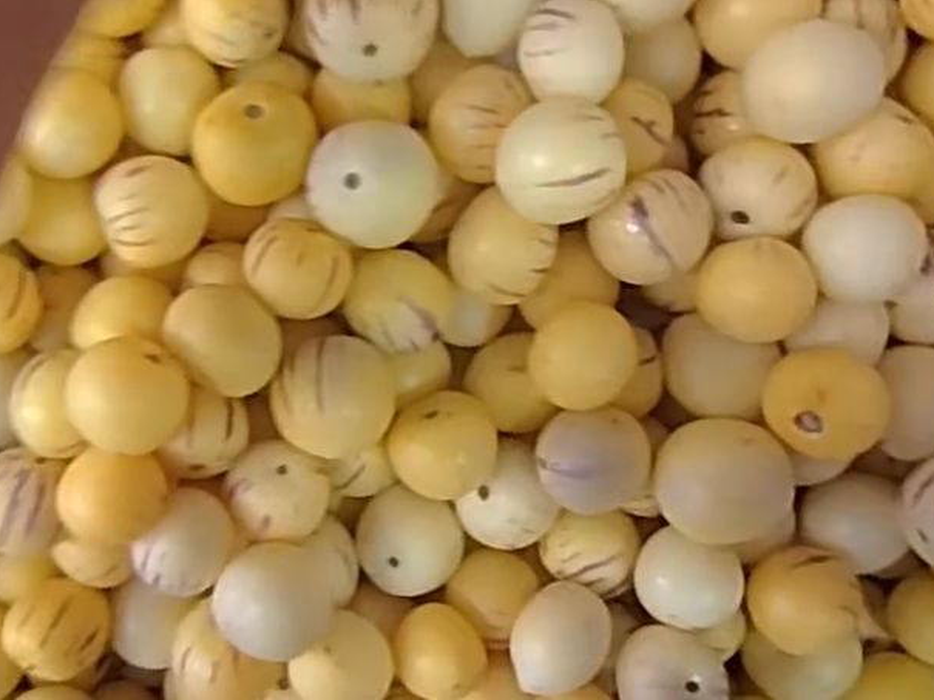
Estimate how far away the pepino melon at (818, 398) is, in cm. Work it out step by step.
Edges: (760, 404), (891, 404)
Physical span ~ 5.7 cm
Span in pixels = 891 - 760 = 131 px
Focal length ~ 1020 px
Depth = focal length * physical span / span in pixels = 1020 * 5.7 / 131 = 44.4 cm
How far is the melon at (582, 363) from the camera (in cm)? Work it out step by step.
Edges: (527, 356), (638, 356)
Physical span ~ 4.9 cm
Span in pixels = 638 - 527 = 111 px
Depth = focal length * physical span / span in pixels = 1020 * 4.9 / 111 = 45.0 cm
